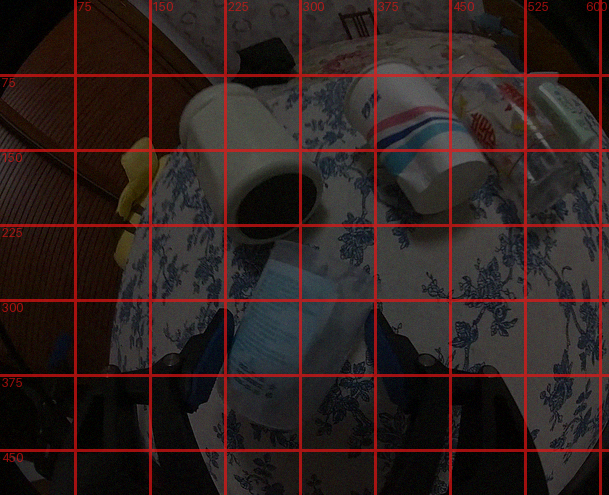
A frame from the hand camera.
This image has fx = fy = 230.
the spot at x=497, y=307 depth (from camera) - 9.2 cm
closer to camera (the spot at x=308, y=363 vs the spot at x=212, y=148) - the spot at x=308, y=363
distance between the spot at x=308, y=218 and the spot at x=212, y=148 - 8.1 cm
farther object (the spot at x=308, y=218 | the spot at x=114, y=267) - the spot at x=114, y=267
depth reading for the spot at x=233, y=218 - 12.8 cm
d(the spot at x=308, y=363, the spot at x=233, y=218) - 8.6 cm
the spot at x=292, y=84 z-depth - 79.2 cm
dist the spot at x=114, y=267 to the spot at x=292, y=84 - 99.7 cm
